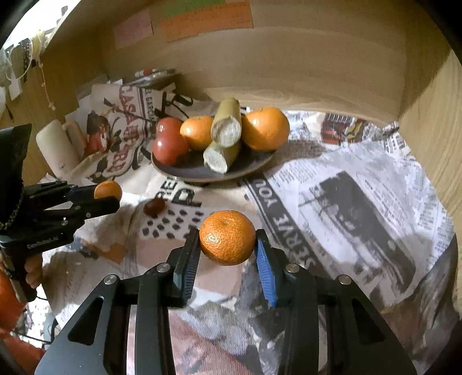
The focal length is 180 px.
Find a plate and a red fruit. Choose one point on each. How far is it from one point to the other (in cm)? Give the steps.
Plate: at (190, 168), depth: about 23.8 cm
Red fruit: at (169, 145), depth: about 21.5 cm
Offset across the image: about 3.6 cm
Depth offset = 23.8 - 21.5 = 2.3 cm
Distance = sqrt(offset across the image^2 + depth offset^2) = sqrt(3.6^2 + 2.3^2) = 4.3 cm
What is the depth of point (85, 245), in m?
0.162
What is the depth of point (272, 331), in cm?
9.4
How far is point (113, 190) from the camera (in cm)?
16.3
